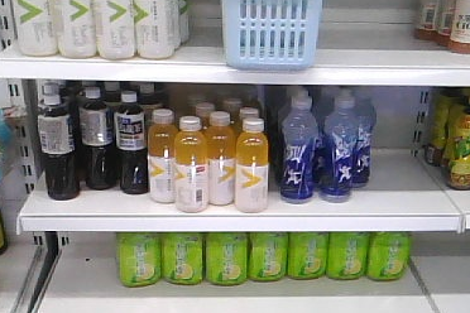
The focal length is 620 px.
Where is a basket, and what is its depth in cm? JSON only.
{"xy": [272, 29], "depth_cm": 104.2}
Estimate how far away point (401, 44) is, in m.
1.30
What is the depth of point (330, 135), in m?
1.27
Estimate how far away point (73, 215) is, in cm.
122.0
